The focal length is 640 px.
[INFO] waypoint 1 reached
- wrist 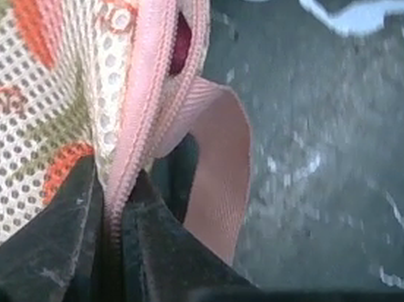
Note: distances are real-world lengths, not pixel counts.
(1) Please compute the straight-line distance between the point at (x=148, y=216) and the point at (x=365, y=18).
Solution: 6.3 inches
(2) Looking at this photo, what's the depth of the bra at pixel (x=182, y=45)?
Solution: 4.8 inches
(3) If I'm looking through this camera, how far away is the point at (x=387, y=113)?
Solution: 9.5 inches
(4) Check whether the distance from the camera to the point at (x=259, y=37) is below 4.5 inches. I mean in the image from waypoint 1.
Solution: no
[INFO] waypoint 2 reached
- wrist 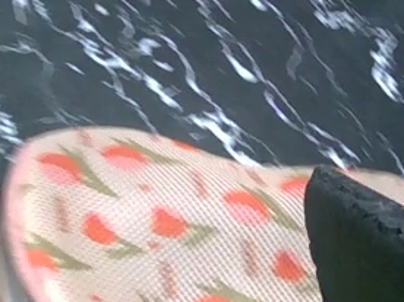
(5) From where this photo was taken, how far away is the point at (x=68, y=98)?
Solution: 18.0 inches
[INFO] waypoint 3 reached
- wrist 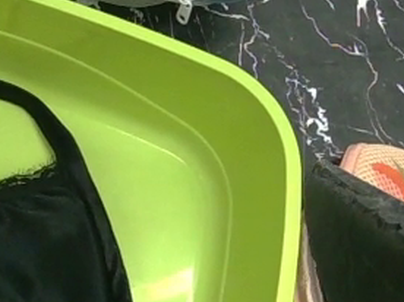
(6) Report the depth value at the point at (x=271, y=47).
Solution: 17.9 inches
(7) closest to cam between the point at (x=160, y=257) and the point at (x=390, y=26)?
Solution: the point at (x=160, y=257)
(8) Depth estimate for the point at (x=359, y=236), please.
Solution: 4.7 inches
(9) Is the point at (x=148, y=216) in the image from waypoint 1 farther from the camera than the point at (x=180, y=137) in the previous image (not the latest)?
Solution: no
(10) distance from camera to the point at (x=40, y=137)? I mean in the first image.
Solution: 6.0 inches
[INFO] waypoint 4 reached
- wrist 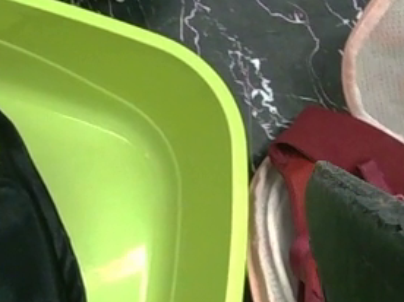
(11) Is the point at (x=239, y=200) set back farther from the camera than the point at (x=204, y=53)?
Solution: no
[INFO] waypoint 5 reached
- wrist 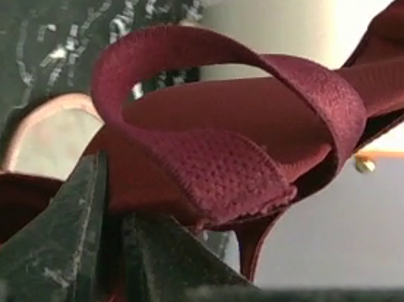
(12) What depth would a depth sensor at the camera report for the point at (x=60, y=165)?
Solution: 22.6 inches
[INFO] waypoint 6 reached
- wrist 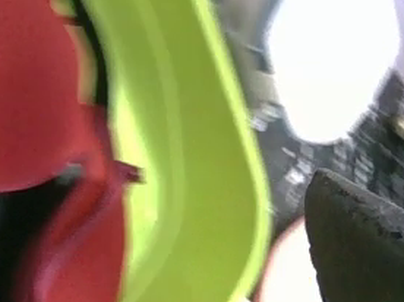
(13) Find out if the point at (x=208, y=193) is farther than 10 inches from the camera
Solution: yes
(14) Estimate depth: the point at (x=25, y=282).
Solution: 11.2 inches
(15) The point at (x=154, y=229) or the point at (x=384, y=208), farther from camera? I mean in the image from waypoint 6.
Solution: the point at (x=154, y=229)
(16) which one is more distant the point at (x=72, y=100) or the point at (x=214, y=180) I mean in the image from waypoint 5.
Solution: the point at (x=72, y=100)
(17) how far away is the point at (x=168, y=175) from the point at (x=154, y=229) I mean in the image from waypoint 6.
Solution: 1.6 inches
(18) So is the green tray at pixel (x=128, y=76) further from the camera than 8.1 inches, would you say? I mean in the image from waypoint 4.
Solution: yes
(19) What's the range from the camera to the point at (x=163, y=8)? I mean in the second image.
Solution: 20.1 inches
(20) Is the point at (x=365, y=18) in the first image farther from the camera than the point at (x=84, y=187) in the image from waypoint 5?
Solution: yes
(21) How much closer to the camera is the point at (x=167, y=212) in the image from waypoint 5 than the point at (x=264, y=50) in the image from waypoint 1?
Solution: 4.9 inches
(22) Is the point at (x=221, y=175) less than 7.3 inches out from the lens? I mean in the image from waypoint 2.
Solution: no
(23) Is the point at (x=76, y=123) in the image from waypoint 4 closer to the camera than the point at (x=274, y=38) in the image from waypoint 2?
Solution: yes
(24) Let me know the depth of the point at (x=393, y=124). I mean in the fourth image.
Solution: 17.4 inches
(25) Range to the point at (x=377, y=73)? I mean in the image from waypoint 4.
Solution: 17.2 inches
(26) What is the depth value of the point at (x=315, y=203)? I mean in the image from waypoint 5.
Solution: 37.9 inches
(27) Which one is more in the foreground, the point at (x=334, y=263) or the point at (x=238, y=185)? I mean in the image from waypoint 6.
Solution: the point at (x=334, y=263)
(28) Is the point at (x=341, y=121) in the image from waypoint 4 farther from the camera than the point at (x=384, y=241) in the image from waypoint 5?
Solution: no
